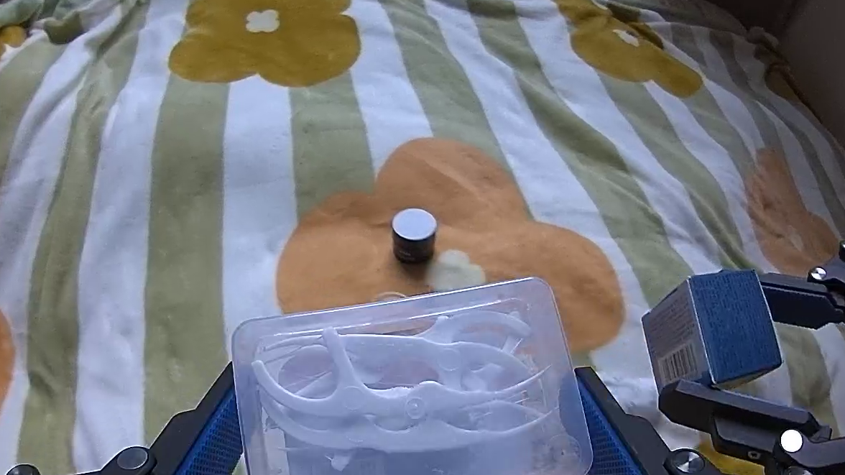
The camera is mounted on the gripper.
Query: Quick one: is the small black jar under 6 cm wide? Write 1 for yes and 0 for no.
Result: 1
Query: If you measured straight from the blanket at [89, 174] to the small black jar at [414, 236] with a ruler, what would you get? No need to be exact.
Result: 31 cm.
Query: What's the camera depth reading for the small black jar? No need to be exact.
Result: 34 cm.
